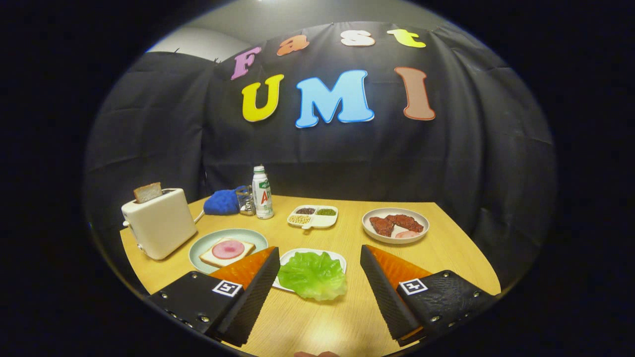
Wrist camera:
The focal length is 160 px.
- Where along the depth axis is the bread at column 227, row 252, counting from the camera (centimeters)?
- Approximately 27.9 centimeters.
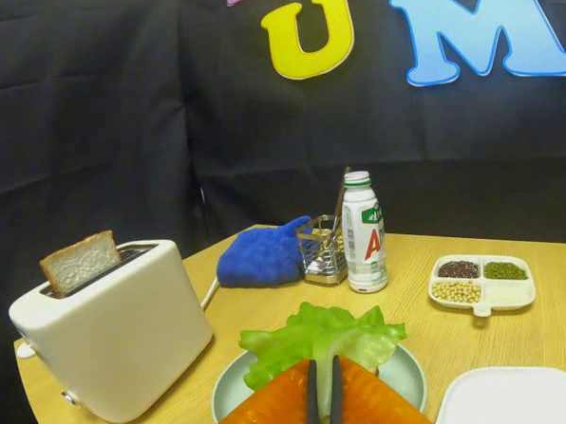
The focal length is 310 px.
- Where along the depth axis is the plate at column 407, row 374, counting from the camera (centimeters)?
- Approximately 23.8 centimeters.
